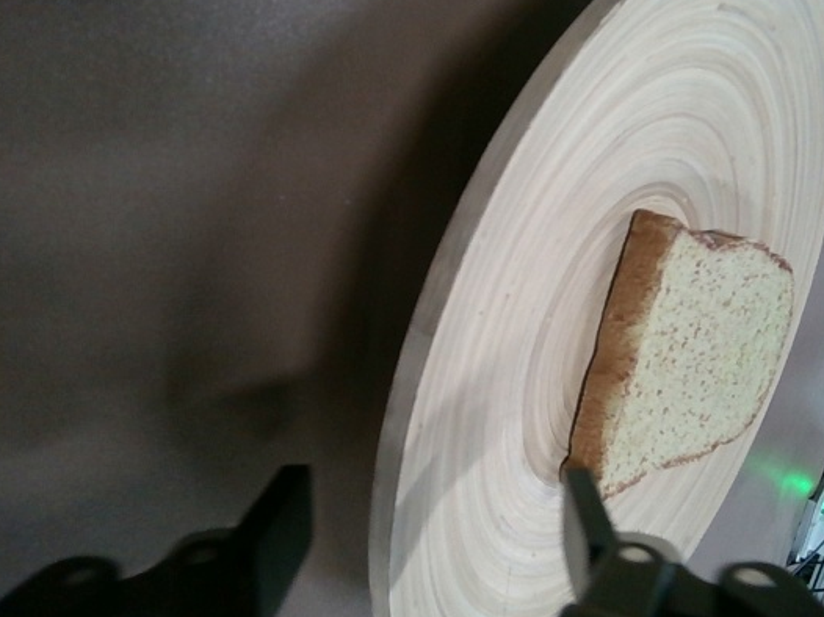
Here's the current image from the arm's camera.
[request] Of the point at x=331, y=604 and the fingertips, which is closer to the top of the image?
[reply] the fingertips
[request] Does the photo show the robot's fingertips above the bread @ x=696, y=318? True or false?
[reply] false
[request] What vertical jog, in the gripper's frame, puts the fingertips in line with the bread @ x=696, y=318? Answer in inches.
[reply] 1.6 in up
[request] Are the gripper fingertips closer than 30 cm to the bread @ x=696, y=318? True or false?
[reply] true
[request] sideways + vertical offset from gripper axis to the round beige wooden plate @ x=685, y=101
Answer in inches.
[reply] 3.4 in to the right, then 4.9 in up
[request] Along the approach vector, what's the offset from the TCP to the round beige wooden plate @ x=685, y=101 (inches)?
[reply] about 2.5 in
